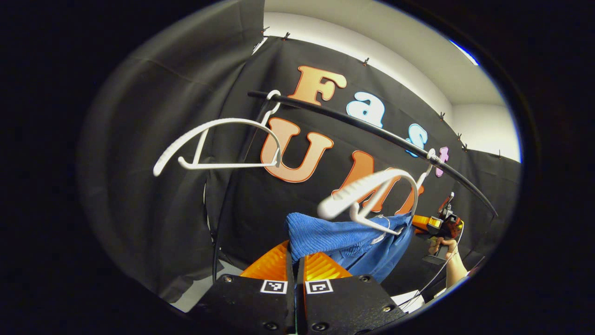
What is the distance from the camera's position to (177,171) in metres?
0.505

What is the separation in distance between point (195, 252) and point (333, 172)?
3.581 feet

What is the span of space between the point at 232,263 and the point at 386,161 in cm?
137.0

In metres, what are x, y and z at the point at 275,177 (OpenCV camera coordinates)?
(-0.104, 0.040, 0.713)

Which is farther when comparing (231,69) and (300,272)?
(231,69)

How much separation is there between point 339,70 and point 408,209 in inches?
41.16

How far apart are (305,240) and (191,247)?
1.025m

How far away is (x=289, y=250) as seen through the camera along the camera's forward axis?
0.111m

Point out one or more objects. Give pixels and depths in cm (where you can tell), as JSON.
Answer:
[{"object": "black rail", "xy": [372, 130], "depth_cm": 22.5}, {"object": "blue garment", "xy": [344, 235], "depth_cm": 13.5}, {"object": "white hanger", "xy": [372, 193]}]

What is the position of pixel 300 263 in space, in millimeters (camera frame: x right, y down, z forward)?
(2, 80, 92)

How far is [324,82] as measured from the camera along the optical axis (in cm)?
65.3

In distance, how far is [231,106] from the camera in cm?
65.0

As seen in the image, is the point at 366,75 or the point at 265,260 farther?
the point at 366,75

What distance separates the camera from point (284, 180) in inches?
28.01

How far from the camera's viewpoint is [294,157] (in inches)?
27.31

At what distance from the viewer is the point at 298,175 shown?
702 millimetres

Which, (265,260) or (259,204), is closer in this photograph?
(265,260)

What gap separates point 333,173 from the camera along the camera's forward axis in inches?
27.46
